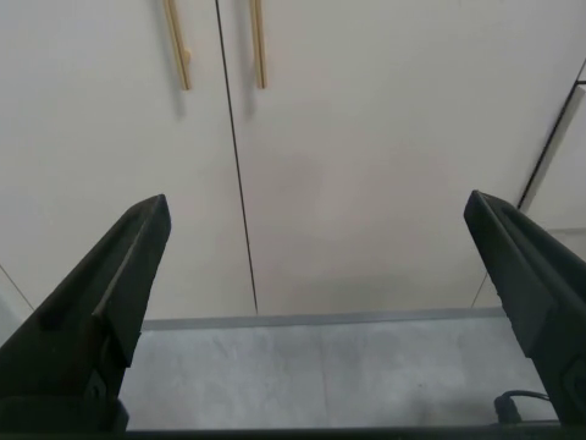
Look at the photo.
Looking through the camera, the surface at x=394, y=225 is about 22.2 inches away.
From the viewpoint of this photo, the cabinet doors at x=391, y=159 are 19.3 inches away.
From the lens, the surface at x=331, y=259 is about 23.8 inches away.
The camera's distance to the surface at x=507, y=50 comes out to 16.1 inches.
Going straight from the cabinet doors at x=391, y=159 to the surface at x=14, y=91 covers 16.8 inches.
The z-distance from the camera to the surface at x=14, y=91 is 16.2 inches.
